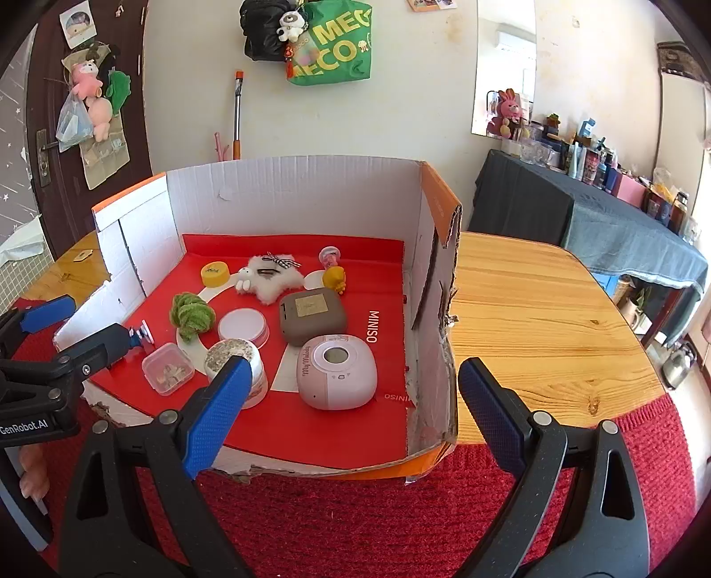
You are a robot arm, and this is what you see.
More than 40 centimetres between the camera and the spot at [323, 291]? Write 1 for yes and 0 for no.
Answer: 0
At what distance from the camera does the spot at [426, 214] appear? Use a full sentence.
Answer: The spot at [426, 214] lies at roughly 20.0 centimetres from the camera.
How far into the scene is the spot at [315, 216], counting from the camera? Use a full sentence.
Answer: From the look of it, the spot at [315, 216] is 25.8 centimetres from the camera.
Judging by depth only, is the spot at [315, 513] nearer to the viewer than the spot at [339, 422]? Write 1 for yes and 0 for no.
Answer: 1
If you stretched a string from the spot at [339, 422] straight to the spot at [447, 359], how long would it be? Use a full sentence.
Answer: The distance separating the spot at [339, 422] and the spot at [447, 359] is roughly 6.9 centimetres.
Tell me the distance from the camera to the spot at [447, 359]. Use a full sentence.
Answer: The spot at [447, 359] appears at a camera distance of 12.0 centimetres.
